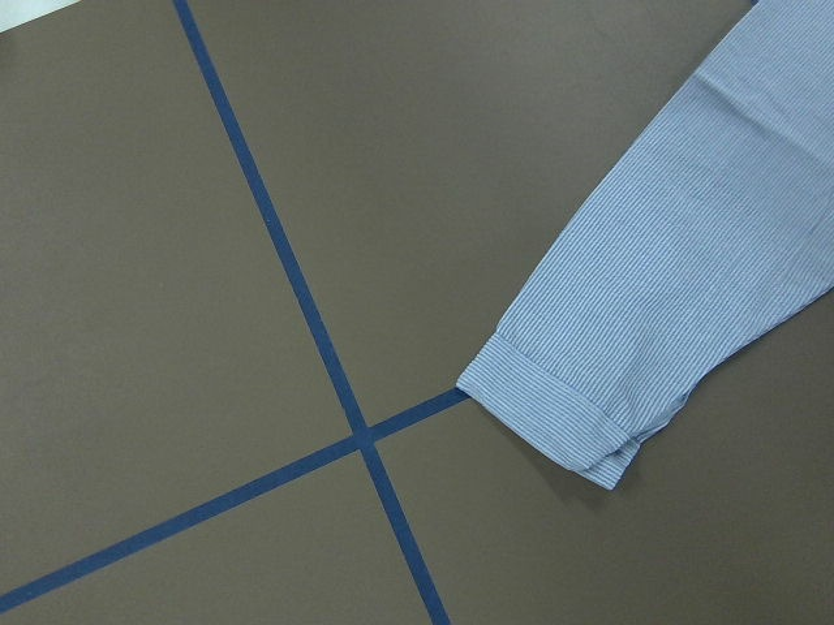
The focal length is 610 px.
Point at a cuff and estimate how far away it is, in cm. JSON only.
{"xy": [542, 409], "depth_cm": 38.3}
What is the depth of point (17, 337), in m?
0.408
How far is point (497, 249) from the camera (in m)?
0.416
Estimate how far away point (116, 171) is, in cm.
43.5
